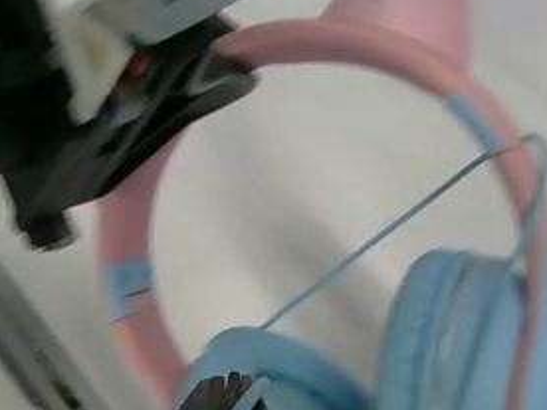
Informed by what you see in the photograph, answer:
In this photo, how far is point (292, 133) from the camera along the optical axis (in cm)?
46.6

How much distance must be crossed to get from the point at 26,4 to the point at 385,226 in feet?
0.944

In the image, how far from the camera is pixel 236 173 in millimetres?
467

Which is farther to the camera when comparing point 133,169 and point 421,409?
point 133,169

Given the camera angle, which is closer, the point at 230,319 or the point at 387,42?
the point at 387,42

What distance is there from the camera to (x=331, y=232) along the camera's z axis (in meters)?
0.439

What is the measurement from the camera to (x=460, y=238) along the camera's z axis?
41.8 cm

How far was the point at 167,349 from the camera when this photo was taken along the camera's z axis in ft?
1.053

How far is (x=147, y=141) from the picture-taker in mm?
258

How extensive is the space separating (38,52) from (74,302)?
313mm

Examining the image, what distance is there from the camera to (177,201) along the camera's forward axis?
1.548 feet

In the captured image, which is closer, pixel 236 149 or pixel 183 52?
pixel 183 52

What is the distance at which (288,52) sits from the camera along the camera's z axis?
0.261m

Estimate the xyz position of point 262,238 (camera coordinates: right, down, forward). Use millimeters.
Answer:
(-6, 20, 449)

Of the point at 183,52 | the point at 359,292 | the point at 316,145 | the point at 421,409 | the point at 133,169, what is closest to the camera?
the point at 183,52

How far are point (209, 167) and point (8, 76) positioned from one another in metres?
0.297

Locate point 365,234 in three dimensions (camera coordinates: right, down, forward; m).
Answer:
(0.050, 0.017, 0.433)

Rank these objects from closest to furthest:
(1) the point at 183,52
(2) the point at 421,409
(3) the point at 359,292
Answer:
(1) the point at 183,52 < (2) the point at 421,409 < (3) the point at 359,292

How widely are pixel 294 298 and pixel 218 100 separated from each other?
18.0 centimetres

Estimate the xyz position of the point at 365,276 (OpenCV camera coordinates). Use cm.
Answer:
(5.0, 3.9, 42.5)

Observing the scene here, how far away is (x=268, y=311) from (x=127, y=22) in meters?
0.308

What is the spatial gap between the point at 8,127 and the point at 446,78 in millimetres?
130

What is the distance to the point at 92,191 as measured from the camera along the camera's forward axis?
0.792 ft
